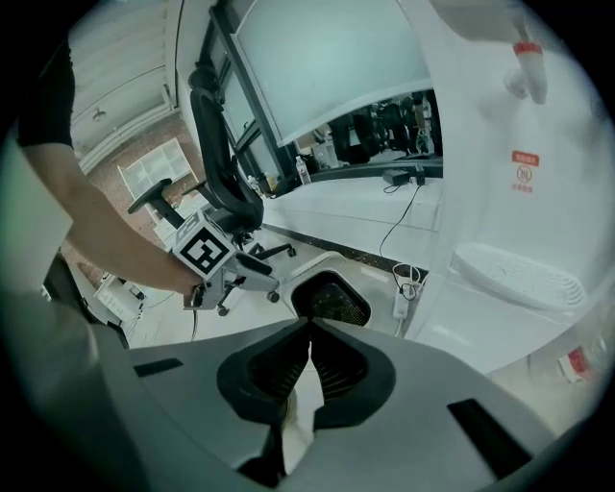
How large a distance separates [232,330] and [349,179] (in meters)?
1.15

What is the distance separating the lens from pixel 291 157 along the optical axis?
1.19m

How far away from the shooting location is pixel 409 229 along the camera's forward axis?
47.0 centimetres

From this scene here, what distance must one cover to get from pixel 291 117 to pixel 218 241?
1.19 meters

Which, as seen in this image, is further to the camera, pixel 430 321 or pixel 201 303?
pixel 430 321

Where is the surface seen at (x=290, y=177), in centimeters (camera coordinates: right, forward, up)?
(-17.2, 113.2, 57.6)

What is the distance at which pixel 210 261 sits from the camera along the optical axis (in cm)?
18.0

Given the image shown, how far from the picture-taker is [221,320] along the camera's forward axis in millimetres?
795

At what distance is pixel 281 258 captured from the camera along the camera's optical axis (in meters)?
1.14

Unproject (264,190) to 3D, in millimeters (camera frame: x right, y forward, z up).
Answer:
(-415, 1210, 497)

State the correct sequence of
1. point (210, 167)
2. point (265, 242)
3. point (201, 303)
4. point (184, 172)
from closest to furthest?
point (201, 303)
point (210, 167)
point (265, 242)
point (184, 172)

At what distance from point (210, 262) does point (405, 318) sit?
632 millimetres

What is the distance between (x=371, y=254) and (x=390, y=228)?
0.20 m

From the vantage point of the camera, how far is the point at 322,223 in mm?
856

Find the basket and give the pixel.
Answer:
(332,299)

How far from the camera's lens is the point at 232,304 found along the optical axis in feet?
2.90

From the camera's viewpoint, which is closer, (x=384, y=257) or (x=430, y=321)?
(x=430, y=321)

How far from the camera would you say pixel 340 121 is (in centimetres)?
75.7
